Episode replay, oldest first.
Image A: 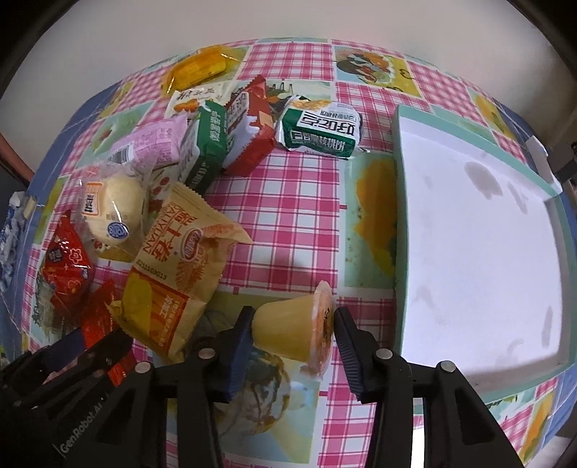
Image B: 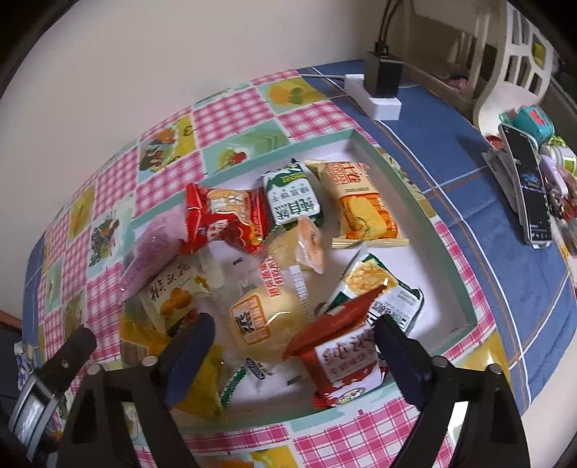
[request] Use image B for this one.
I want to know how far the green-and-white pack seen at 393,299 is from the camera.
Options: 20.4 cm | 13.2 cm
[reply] 13.2 cm
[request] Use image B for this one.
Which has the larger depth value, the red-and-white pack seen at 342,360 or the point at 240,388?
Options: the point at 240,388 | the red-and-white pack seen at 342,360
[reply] the point at 240,388
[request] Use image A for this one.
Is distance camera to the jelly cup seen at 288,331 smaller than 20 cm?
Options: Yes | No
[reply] Yes
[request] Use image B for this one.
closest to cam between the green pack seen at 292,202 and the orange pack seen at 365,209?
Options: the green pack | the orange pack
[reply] the orange pack
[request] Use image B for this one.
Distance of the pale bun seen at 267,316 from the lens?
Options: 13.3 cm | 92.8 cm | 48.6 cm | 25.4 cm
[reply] 13.3 cm
